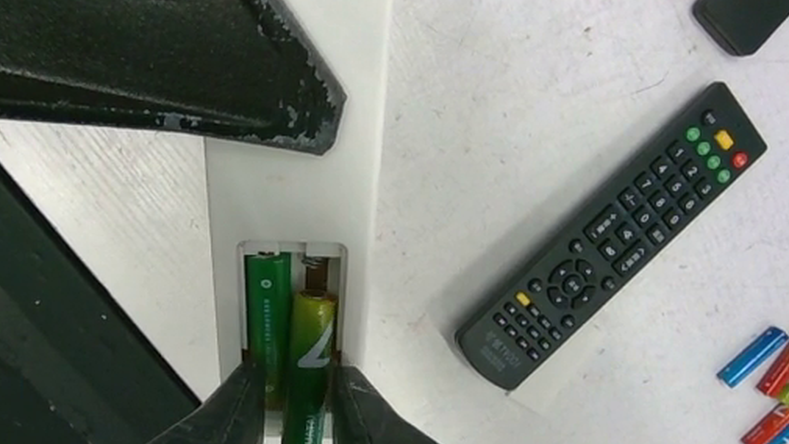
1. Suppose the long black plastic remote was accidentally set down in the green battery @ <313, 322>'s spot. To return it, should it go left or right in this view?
Right.
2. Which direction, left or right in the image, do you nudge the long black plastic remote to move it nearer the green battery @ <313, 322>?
Left.
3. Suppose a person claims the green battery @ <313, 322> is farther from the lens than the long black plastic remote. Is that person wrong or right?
Wrong.
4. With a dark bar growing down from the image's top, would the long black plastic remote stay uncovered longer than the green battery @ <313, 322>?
No.
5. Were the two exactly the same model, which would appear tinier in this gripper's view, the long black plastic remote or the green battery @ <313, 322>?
The long black plastic remote.
